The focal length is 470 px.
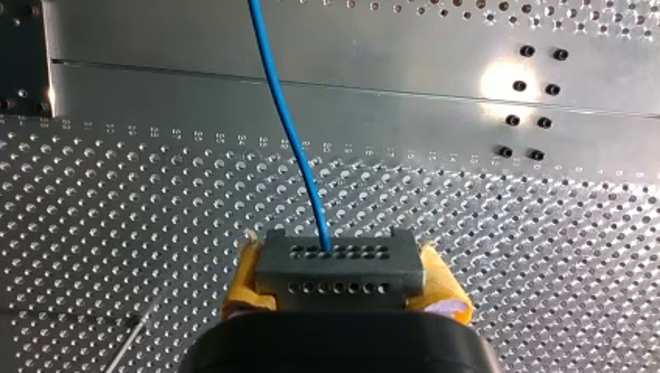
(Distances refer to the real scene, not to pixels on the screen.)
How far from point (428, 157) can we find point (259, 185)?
164 millimetres

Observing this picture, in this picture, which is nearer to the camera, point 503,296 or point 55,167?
point 55,167

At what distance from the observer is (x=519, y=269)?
479mm

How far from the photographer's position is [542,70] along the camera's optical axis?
418 mm

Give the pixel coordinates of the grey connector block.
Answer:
(340, 264)

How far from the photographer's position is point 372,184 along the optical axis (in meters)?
0.450

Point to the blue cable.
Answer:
(285, 123)

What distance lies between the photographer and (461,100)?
42.6cm

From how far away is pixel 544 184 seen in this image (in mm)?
451

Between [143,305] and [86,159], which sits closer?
[86,159]

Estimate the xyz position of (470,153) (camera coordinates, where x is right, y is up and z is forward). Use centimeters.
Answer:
(13.1, 4.4, 44.1)

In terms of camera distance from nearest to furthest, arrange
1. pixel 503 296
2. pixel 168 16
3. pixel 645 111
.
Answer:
1. pixel 168 16
2. pixel 645 111
3. pixel 503 296

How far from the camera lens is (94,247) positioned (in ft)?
1.537

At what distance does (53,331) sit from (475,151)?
0.471 meters

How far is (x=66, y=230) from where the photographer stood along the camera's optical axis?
0.462m

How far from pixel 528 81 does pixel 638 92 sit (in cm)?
10.2

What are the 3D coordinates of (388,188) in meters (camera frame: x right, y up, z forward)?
(0.054, 0.010, 0.451)

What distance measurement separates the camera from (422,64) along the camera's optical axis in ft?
1.363

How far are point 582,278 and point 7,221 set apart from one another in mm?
578
